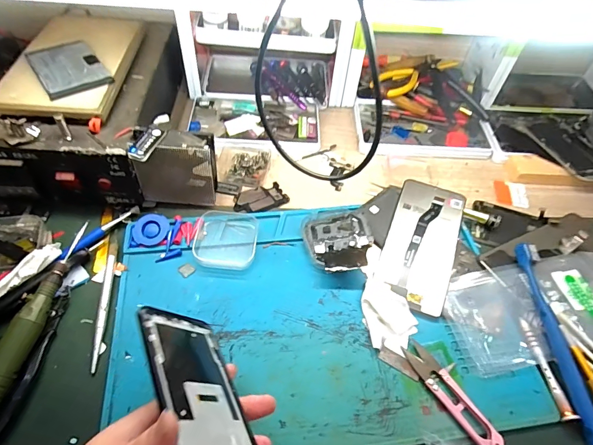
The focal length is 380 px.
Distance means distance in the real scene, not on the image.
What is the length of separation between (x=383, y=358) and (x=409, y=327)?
0.041m

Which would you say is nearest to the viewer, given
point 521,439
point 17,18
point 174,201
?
point 521,439

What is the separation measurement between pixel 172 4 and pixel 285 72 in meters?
0.188

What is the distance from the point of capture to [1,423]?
279 millimetres

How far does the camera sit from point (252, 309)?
361mm

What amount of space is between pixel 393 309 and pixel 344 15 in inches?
14.03

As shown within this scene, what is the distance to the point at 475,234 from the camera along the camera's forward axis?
44.0 centimetres

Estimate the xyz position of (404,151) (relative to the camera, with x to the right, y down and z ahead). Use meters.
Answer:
(0.143, -0.093, 0.512)

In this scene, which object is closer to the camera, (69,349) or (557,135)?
(69,349)

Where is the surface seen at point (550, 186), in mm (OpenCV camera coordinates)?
(324, -45, 499)

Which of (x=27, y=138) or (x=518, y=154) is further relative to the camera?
(x=518, y=154)

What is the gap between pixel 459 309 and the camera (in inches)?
14.76

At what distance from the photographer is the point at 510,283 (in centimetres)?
38.7

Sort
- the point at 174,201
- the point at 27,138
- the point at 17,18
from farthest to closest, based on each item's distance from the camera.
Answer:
the point at 17,18
the point at 174,201
the point at 27,138

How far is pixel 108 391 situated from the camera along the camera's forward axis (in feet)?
1.003

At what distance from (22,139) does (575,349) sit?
54.7 centimetres

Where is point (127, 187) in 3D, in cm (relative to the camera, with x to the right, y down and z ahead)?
(-18.1, -3.7, 39.8)

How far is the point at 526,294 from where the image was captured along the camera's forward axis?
37.9 centimetres

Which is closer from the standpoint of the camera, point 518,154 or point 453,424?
point 453,424

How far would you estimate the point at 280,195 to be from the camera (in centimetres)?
45.7

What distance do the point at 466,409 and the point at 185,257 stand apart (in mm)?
297

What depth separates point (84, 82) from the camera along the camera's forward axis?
377 millimetres
